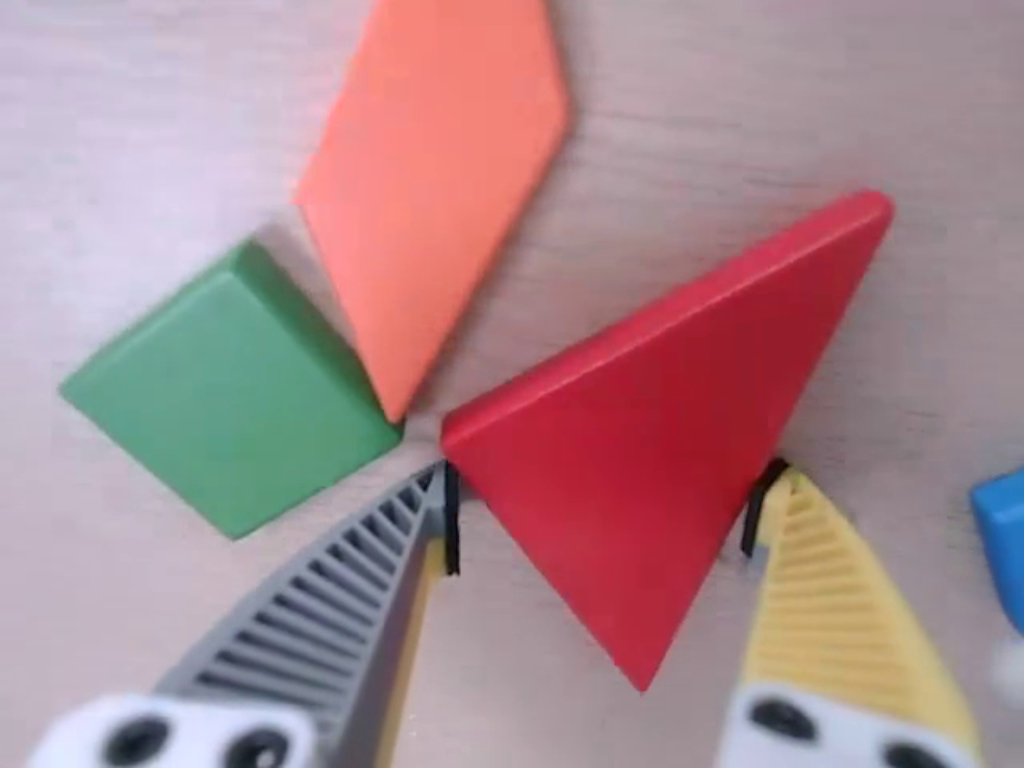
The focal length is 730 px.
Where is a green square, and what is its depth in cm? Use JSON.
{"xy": [226, 394], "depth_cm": 10.3}
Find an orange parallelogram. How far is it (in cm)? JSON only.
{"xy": [431, 178], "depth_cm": 9.3}
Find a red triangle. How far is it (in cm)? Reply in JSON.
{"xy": [656, 432], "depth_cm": 11.0}
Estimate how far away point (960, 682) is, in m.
0.144
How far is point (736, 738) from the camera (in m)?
0.070
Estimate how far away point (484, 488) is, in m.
0.115
